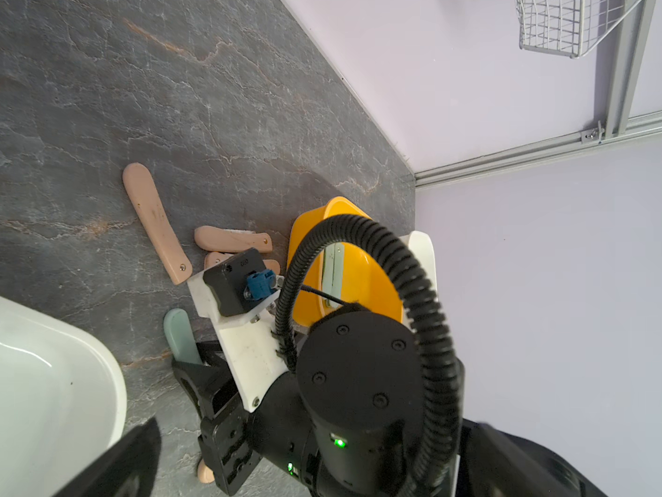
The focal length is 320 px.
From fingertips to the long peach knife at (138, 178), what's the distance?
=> Roughly 24.1 centimeters.
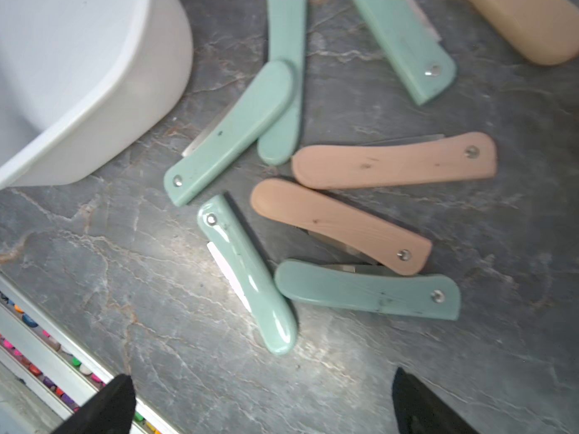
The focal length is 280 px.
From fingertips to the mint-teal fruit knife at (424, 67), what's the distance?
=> Roughly 15.6 centimeters.
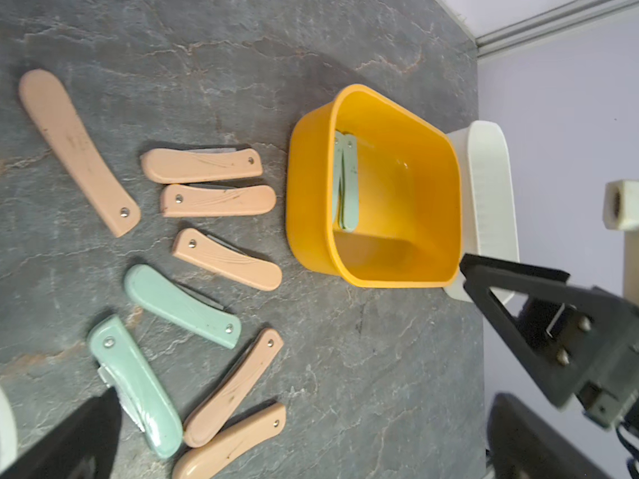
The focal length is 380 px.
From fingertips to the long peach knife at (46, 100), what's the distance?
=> Roughly 21.0 centimeters.
